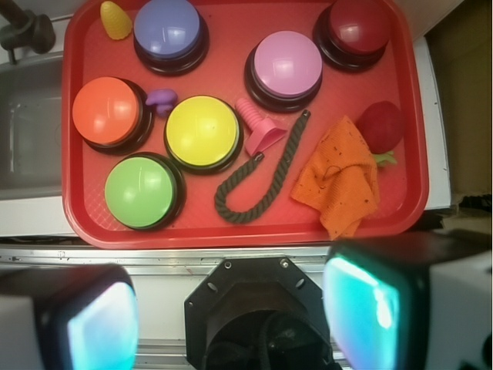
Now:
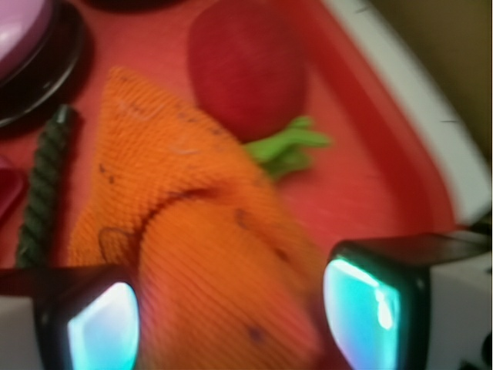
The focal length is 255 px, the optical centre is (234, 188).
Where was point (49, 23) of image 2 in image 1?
[320, 79]
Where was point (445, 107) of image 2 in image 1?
[448, 164]
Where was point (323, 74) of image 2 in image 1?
[405, 133]
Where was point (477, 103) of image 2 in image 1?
[460, 168]
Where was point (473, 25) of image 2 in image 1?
[474, 139]
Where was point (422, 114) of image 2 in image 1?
[436, 163]
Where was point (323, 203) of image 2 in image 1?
[383, 181]
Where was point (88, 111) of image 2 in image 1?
[312, 113]
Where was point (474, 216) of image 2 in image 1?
[435, 209]
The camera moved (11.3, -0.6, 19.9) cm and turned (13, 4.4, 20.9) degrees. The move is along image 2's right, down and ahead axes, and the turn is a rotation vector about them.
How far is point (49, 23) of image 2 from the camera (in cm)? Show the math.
In image 1: (320, 79)
Lens distortion: too large to triangulate
Depth by eye ≈ 9.7 cm
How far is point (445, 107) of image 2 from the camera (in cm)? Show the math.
In image 1: (448, 164)
Lens distortion: too large to triangulate
Depth by eye ≈ 13.0 cm
